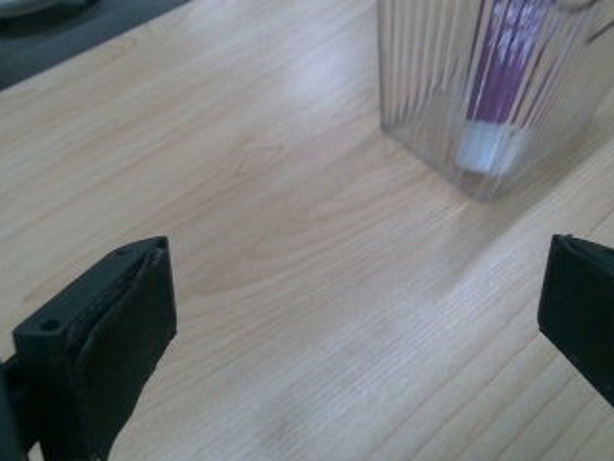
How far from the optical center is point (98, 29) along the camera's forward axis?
4.770 ft

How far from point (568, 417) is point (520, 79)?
0.13 m

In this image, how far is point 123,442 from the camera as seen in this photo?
169mm

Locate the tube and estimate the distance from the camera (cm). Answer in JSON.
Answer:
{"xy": [499, 77], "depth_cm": 15.9}

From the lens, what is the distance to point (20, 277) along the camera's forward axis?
0.22 meters

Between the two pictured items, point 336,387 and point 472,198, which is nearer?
point 336,387

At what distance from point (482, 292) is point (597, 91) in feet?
0.37

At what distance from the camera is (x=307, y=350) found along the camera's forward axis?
183 millimetres

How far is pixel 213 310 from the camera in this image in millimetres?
197

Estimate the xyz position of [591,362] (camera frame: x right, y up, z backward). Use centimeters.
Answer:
(5.5, -2.6, -8.0)

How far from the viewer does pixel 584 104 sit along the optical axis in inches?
7.76

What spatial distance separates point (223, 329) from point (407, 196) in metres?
0.12

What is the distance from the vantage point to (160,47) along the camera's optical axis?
315mm

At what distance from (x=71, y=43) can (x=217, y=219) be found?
61.38 inches

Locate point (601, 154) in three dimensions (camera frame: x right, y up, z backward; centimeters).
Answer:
(15.9, 4.1, -22.2)

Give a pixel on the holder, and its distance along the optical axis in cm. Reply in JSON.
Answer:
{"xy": [423, 87], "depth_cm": 19.6}

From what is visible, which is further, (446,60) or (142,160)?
(142,160)

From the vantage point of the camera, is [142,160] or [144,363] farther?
[142,160]

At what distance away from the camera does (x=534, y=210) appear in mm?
209
